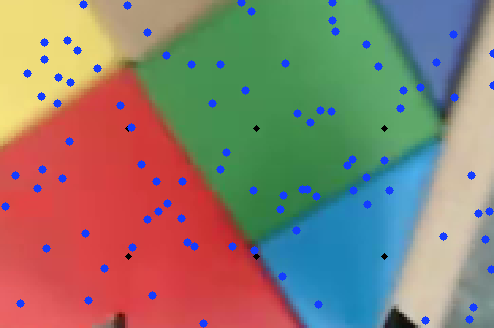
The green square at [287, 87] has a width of 3.6 cm.
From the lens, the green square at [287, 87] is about 11.8 cm away.
